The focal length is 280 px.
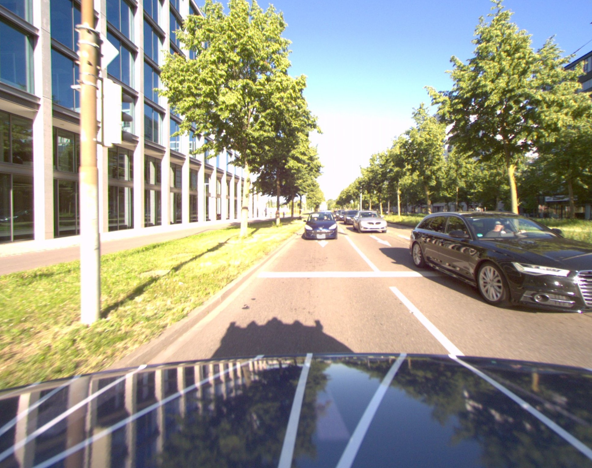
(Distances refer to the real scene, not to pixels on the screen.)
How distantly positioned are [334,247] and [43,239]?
15056mm

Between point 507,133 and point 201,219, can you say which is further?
point 201,219

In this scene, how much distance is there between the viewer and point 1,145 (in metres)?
24.1

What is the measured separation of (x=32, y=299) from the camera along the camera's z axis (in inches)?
215

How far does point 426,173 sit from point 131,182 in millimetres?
24539

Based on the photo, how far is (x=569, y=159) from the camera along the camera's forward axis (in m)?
20.6

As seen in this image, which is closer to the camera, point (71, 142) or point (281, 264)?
point (71, 142)

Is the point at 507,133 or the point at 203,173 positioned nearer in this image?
the point at 507,133

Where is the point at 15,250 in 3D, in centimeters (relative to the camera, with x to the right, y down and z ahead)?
(-1190, 66, 1260)

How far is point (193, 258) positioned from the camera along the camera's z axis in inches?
361

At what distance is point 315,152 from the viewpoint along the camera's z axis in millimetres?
33659

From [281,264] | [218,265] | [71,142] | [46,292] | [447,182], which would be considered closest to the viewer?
[71,142]

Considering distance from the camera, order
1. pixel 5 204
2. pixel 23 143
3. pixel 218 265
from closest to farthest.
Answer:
1. pixel 218 265
2. pixel 5 204
3. pixel 23 143

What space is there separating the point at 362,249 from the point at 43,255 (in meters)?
12.7

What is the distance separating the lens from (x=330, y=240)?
1488 cm

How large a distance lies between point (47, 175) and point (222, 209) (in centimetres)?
2596

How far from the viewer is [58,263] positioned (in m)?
10.2

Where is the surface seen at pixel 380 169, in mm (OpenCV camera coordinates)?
(10344, -7863, 32552)

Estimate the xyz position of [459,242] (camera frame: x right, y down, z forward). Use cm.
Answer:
(381, 19, 626)

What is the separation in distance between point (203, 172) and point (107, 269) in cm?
2695

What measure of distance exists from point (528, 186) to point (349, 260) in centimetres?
4428

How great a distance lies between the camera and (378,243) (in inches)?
524

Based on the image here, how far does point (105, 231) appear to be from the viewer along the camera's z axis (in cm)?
1906
